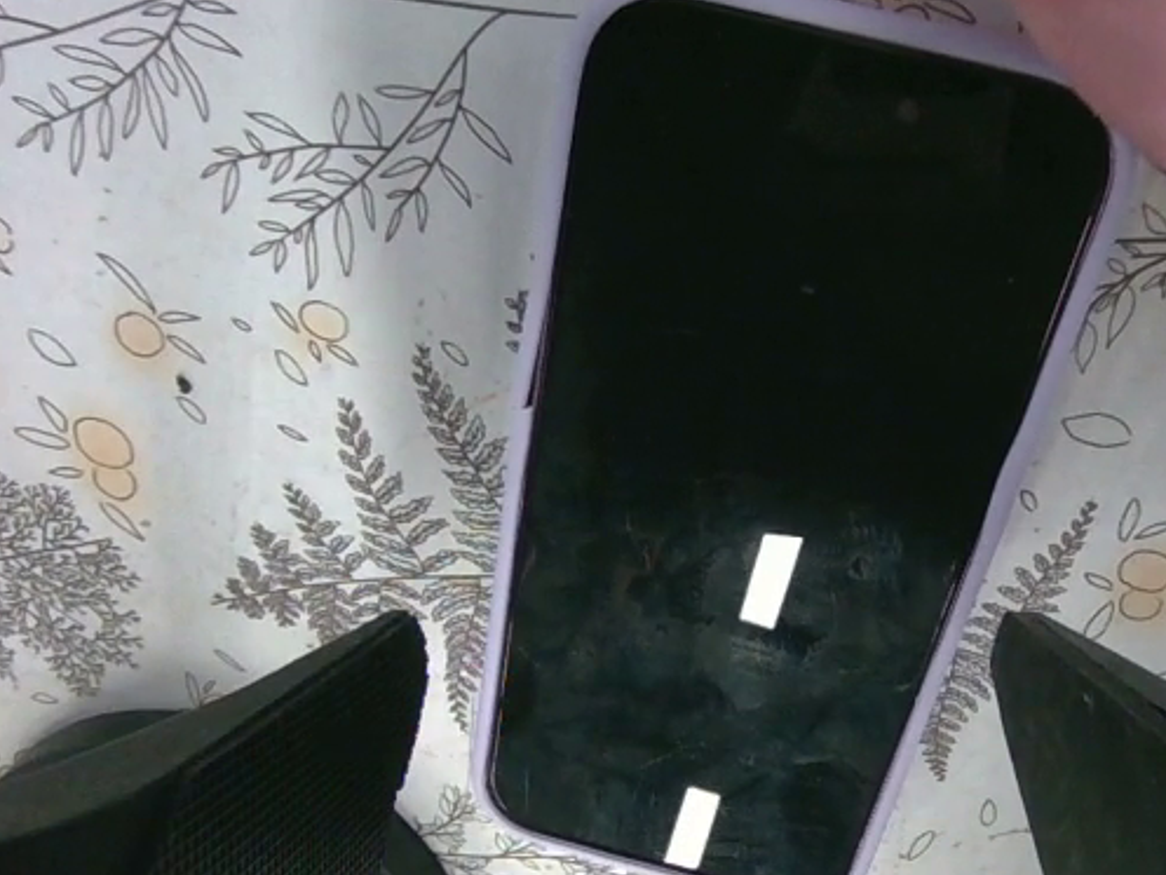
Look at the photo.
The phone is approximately 7.4 cm in width.
